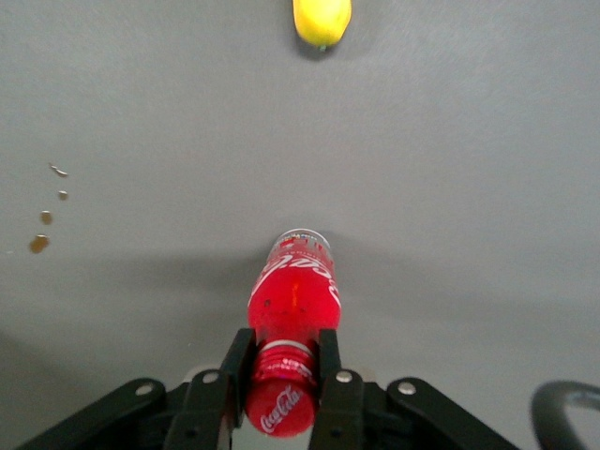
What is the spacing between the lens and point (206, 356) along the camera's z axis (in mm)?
356

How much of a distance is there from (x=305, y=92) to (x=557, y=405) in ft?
1.288

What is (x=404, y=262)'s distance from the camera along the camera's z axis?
1.084 ft

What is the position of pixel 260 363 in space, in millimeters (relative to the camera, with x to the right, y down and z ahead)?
(-16, 50, 129)

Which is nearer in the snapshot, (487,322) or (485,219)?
(485,219)

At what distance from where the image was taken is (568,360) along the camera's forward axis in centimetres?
35.0

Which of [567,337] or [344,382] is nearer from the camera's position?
[344,382]

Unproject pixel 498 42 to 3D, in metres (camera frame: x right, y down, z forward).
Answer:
(0.156, -0.148, 0.289)

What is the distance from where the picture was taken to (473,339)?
0.346 metres

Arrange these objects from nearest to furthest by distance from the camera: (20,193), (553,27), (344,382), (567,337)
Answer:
(344,382), (553,27), (20,193), (567,337)

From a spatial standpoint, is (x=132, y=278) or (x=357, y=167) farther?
(x=132, y=278)

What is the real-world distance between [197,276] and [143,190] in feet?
0.298

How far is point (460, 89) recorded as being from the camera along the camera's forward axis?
0.297 meters

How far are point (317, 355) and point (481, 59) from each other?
0.279m

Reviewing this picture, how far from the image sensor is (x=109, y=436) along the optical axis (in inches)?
3.59

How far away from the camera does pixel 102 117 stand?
30.7 cm

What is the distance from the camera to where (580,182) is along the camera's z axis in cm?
31.2

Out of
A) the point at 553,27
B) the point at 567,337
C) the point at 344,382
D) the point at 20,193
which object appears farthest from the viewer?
the point at 567,337

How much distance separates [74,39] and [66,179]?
11.7 centimetres

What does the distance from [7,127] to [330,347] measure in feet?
1.140

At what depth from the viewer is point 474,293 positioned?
33.6cm

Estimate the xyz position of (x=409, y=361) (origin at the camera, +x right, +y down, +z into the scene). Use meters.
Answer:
(0.103, 0.134, 0.353)

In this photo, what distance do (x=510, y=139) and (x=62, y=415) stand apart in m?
0.513
